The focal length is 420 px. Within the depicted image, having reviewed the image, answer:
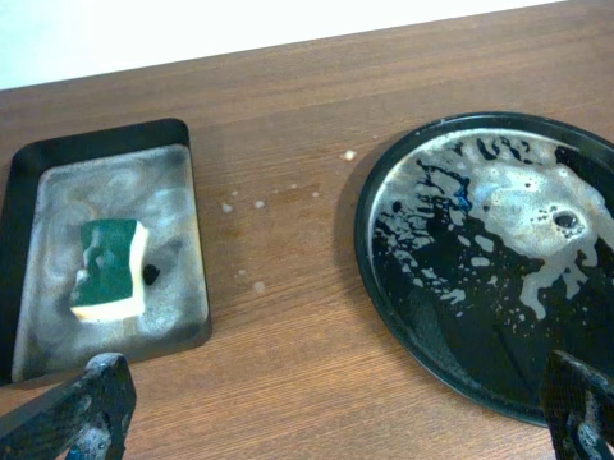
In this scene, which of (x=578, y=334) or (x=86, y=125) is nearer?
(x=578, y=334)

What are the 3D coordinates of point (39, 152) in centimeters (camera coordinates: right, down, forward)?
(-29.7, -8.6, 48.3)

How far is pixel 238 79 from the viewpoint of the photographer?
58.6 cm

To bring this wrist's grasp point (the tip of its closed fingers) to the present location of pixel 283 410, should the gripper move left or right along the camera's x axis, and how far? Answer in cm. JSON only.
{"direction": "left", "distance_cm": 2.6}

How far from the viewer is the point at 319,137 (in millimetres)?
519

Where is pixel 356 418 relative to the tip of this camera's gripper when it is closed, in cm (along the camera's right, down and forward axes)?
(3.5, 12.3, 24.7)

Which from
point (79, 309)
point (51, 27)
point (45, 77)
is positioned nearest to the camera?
point (79, 309)

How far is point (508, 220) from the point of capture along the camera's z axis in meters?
0.434

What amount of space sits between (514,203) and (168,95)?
18.25 inches

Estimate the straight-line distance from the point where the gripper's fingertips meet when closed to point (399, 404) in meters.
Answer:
0.284

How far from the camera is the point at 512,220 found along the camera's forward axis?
434 millimetres

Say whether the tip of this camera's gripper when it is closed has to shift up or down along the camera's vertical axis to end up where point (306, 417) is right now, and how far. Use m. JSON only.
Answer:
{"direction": "down", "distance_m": 0.122}

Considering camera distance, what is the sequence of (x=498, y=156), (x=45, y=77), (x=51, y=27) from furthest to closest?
(x=45, y=77) → (x=51, y=27) → (x=498, y=156)

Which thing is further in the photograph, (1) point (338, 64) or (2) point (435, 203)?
(1) point (338, 64)

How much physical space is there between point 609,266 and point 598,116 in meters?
0.236

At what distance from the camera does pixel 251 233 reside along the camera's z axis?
44.7cm

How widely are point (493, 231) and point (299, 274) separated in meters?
0.209

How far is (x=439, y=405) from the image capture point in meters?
0.342

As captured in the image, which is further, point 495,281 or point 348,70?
point 348,70

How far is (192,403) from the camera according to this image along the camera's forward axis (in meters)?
0.358

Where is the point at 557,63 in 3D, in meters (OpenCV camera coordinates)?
(0.369, -0.247, 0.581)

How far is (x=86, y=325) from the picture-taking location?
39.4cm

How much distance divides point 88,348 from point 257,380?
0.154 metres

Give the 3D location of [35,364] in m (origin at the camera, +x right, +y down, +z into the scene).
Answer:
(-0.235, 0.117, 0.377)

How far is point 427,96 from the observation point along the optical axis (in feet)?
1.813

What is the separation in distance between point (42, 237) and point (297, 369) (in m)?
0.301

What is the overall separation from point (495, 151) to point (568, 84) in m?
0.190
